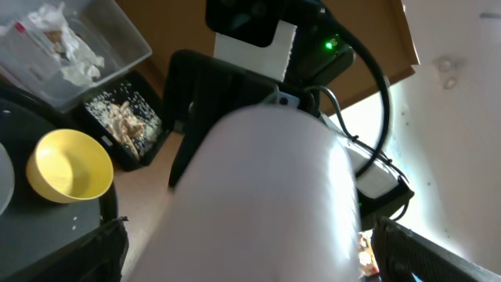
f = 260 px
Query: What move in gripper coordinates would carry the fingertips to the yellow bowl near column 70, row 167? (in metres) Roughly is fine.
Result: left by 0.30m, then down by 0.15m, then forward by 0.29m
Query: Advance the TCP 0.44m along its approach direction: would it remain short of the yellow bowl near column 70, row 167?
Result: no
